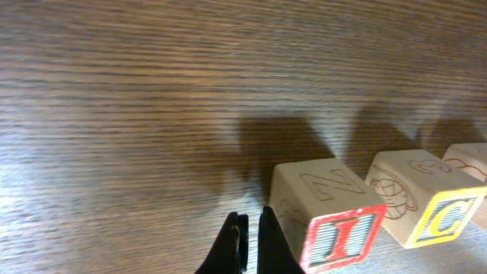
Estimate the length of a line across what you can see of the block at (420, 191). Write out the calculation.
True span ≈ 4.0 cm
Opposite edges: (395, 238), (439, 159)
Span in the image = √((439 - 395)² + (238 - 159)²) = 90 px
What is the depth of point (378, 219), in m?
0.09
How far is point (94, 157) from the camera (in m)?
0.08
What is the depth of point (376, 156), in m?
0.11
